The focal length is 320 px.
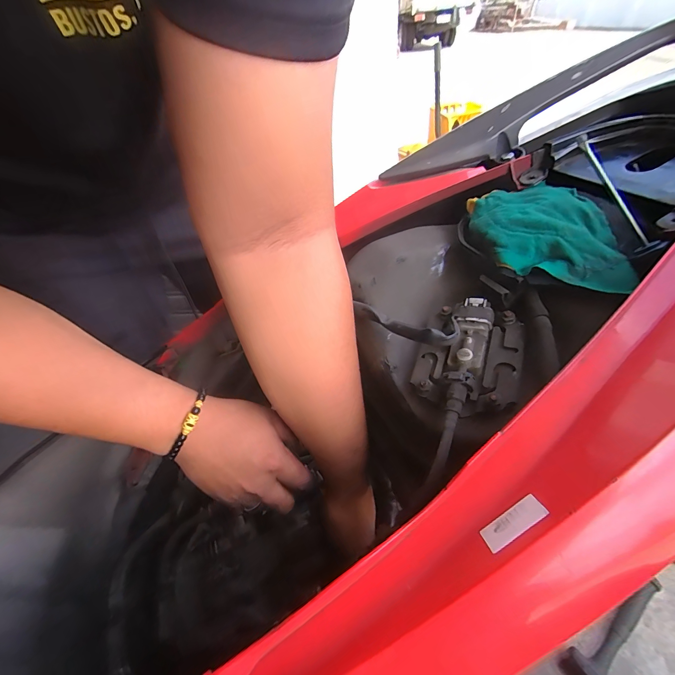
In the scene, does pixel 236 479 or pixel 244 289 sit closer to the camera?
pixel 244 289

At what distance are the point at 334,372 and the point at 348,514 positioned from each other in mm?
152

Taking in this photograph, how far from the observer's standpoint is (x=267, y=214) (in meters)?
0.200

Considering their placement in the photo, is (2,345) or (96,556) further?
(96,556)

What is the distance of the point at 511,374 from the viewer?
246 mm

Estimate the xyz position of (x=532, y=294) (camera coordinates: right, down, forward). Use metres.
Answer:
(0.161, -0.035, 0.267)

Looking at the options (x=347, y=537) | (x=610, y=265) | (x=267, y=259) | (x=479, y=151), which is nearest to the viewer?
(x=267, y=259)

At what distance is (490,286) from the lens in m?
0.273

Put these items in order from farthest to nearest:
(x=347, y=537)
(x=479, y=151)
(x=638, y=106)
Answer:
(x=638, y=106) → (x=479, y=151) → (x=347, y=537)

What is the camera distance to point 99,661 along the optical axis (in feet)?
1.181

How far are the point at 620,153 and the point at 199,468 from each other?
19.93 inches

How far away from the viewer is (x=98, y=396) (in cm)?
24.8

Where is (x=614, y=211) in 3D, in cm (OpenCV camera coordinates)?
(23.0, -10.5, 26.9)

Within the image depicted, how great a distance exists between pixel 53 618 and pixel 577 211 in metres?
0.660

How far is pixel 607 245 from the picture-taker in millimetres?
264

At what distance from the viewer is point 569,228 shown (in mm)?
260

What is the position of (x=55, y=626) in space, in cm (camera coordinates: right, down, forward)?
(-30.1, 30.8, 34.5)

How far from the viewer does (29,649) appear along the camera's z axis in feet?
1.024

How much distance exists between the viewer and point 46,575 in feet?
1.168

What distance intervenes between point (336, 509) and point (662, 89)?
0.608 metres

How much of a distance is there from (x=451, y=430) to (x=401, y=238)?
21.2 cm

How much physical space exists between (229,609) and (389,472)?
0.258 m

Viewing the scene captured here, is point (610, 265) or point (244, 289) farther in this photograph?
point (610, 265)
